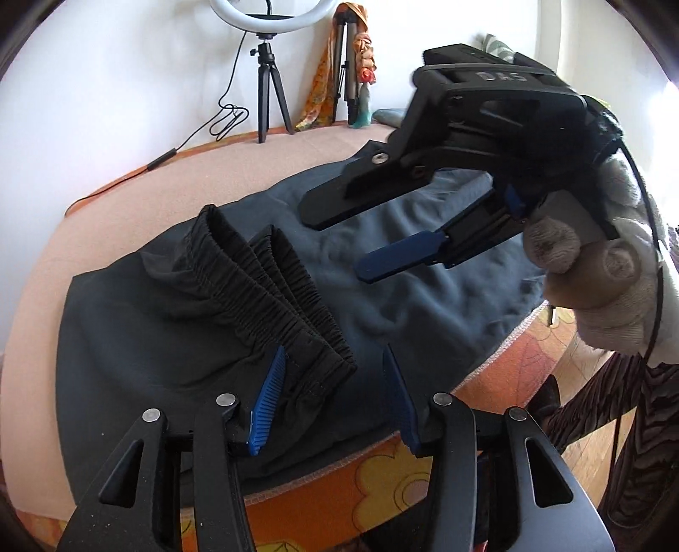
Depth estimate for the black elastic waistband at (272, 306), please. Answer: 5.3 in.
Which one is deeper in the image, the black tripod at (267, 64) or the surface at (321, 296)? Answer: The black tripod at (267, 64).
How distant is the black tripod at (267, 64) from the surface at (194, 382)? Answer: 20.2 in.
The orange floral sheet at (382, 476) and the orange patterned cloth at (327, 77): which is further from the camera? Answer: The orange patterned cloth.
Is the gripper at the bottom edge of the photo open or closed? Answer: The gripper at the bottom edge is open.
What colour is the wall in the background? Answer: The wall is white.
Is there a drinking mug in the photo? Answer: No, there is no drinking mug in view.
